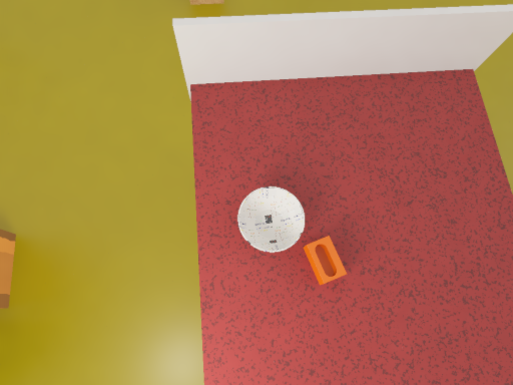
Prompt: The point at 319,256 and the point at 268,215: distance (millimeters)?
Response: about 167 mm

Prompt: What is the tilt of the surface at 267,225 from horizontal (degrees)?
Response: about 0°

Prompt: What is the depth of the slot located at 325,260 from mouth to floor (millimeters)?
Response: about 30 mm

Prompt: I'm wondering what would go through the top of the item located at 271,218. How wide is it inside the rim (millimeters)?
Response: about 158 mm

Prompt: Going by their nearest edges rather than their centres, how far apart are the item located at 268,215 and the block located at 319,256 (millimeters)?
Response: about 26 mm

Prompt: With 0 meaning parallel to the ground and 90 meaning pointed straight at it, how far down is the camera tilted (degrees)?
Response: about 72°

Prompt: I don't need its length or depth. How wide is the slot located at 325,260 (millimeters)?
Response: about 31 mm

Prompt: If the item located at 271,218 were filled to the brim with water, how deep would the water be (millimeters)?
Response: about 56 mm

